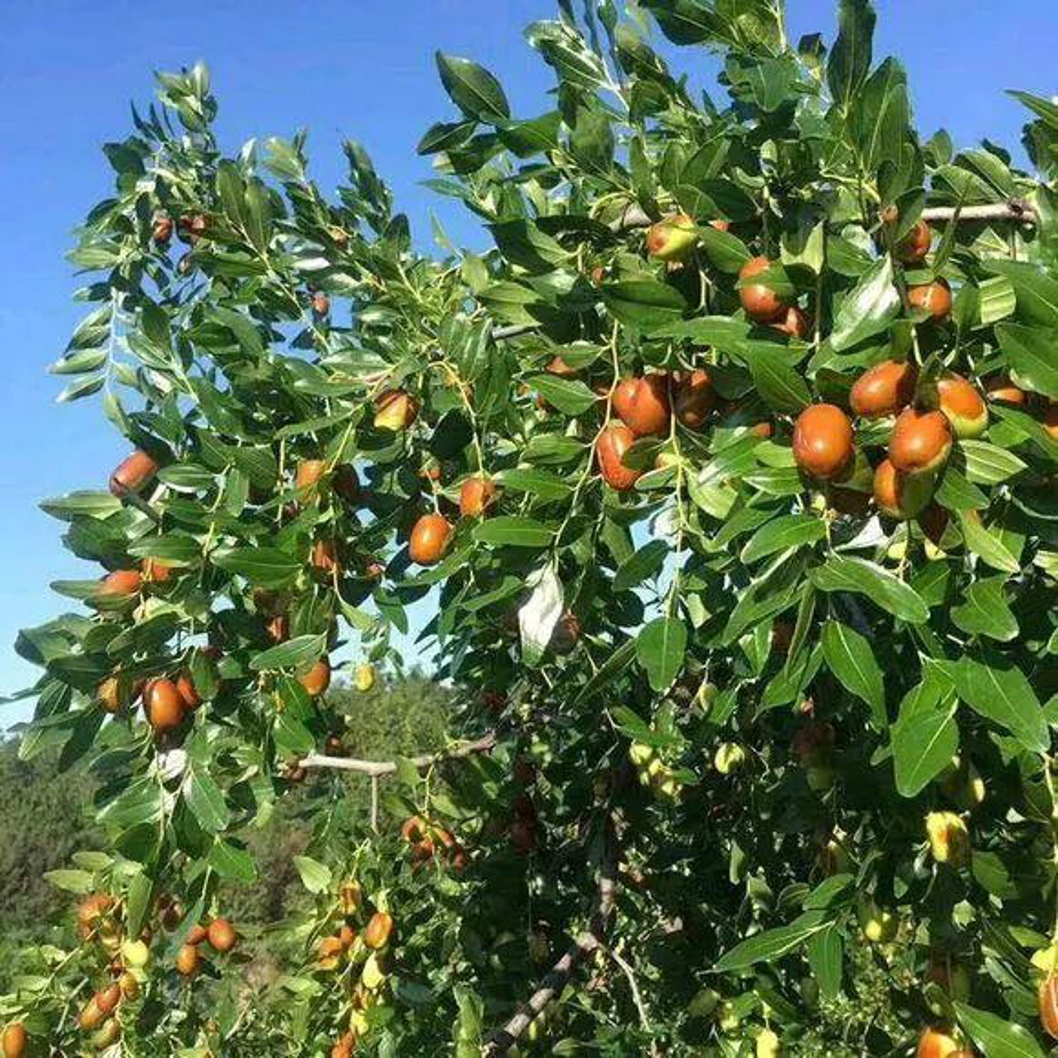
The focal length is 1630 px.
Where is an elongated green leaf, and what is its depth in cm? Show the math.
Pixel: (872, 586)
Opposite edges: (819, 566), (927, 610)
Size in the image = √((927 - 819)² + (610 - 566)²) = 117 px
Physical size ≈ 4.7 cm
Depth = focal length × physical size / size in the image = 1630 × 4.7 / 117 = 65.5 cm
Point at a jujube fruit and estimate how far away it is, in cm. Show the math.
Pixel: (823, 442)
Opposite edges: (823, 405), (823, 480)
Size in the image = 480 - 405 = 75 px
Physical size ≈ 3.1 cm
Depth = focal length × physical size / size in the image = 1630 × 3.1 / 75 = 67.4 cm
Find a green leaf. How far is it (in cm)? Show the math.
Pixel: (923, 734)
Opposite edges: (909, 796), (938, 675)
Size in the image = √((938 - 909)² + (796 - 675)²) = 124 px
Physical size ≈ 5.2 cm
Depth = focal length × physical size / size in the image = 1630 × 5.2 / 124 = 68.4 cm
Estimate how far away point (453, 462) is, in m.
0.972
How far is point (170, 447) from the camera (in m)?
0.924
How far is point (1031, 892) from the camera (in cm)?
83.7
